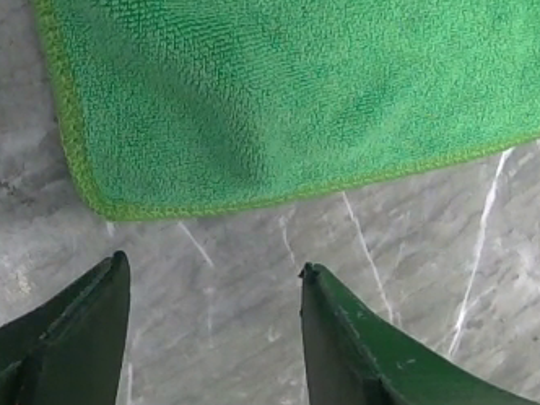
<question>Let me know how far beyond the spot at x=425, y=85 the spot at x=389, y=256 sits along the viewing direction. Roughly is fine.</question>
<answer>3 cm</answer>
<question>How far do you reckon the spot at x=443, y=8 is from the spot at x=57, y=231? Roughly is fine.</question>
<answer>12 cm</answer>
<question>Report the depth value at the spot at x=347, y=321. Roughly is fine.</question>
<answer>11 cm</answer>
